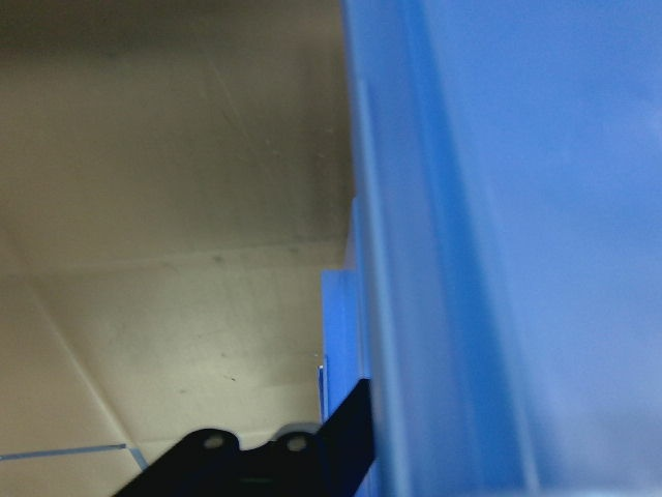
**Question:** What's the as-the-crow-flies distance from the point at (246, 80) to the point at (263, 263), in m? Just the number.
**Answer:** 0.143

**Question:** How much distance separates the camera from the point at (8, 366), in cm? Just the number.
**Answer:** 42.3

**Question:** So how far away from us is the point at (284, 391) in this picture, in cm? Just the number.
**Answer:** 48.0

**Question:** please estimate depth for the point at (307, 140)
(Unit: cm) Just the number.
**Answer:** 32.1

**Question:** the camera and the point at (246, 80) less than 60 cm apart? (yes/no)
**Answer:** yes

